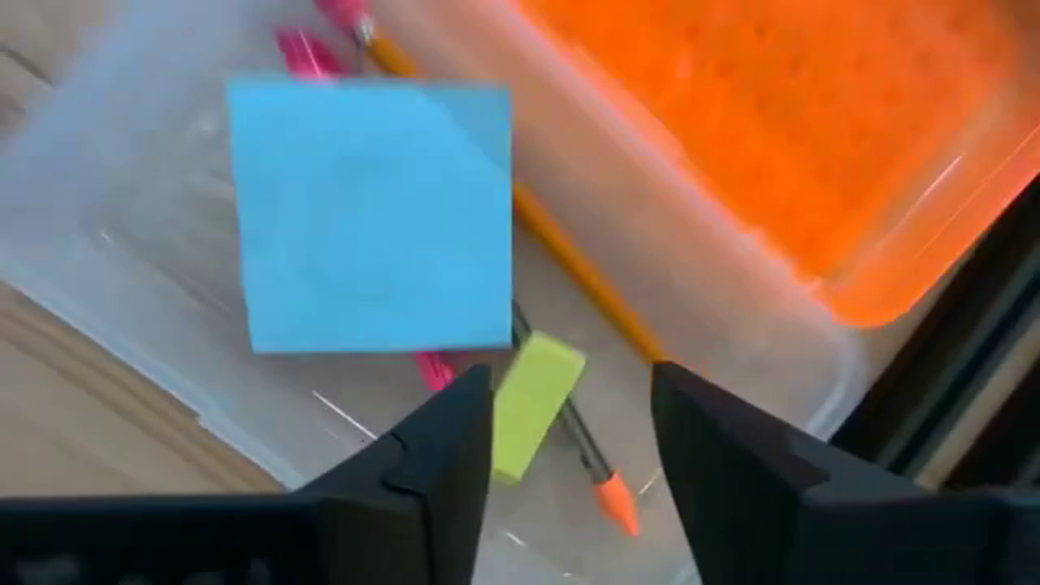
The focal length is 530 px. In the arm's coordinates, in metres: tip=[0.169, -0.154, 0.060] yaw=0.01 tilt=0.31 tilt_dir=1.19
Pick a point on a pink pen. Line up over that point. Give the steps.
Pink pen: at (312, 64)
Where the gripper would land: (545, 341)
Offset right in the image ~ -0.070 m
Offset up in the image ~ 0.085 m
Image right, in the arm's axes = (cos(yaw), sin(yaw)) = (cos(0.01), sin(0.01)) = (1.000, 0.010)
Image up, in the arm's axes = (-sin(yaw), cos(yaw)) = (-0.010, 1.000)
Move = offset right * image right + offset up * image up = -0.070 * (1.000, 0.010) + 0.085 * (-0.010, 1.000) = (-0.071, 0.084) m
Target = tip + move = (0.169, -0.154) + (-0.071, 0.084) = (0.098, -0.070) m
Distance to move = sqrt((-0.071)**2 + 0.084**2) = 0.110 m
Lined up already (within 0.02 m)? 0.110 >= 0.02, so no
